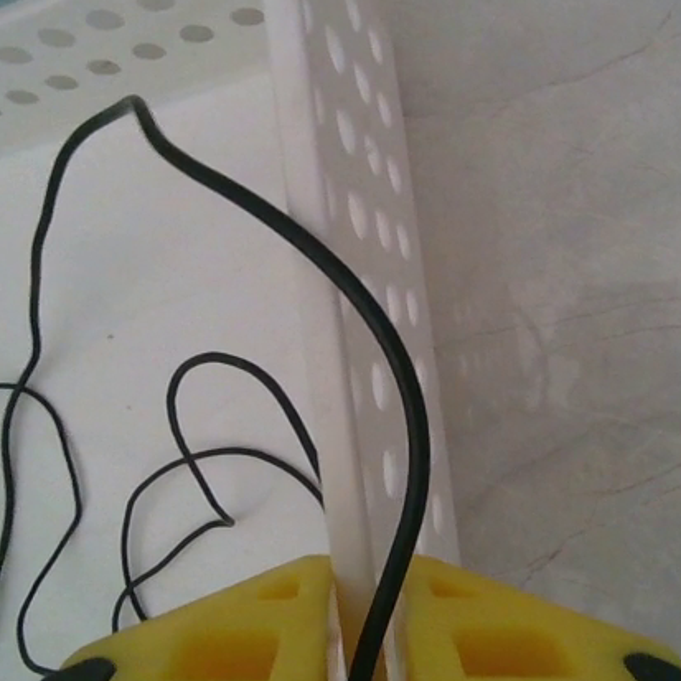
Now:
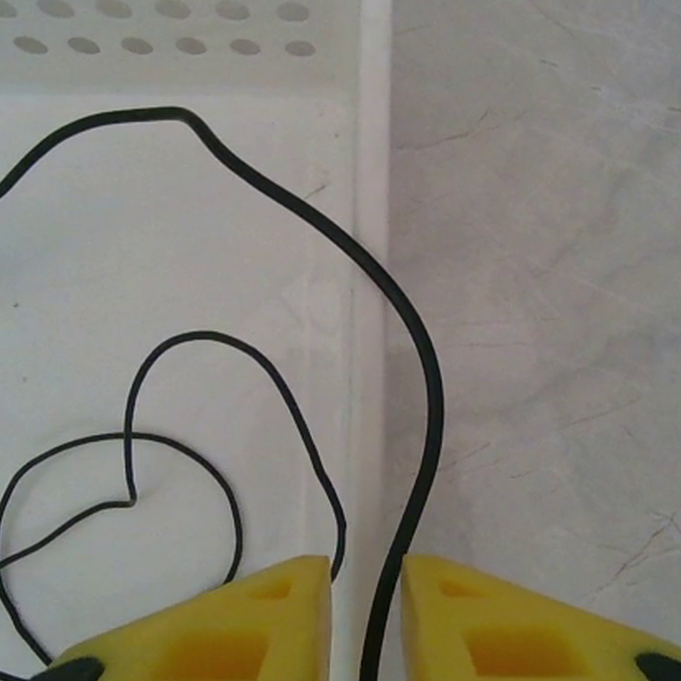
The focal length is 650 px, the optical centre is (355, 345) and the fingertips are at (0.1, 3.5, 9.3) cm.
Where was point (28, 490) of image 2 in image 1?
[146, 512]
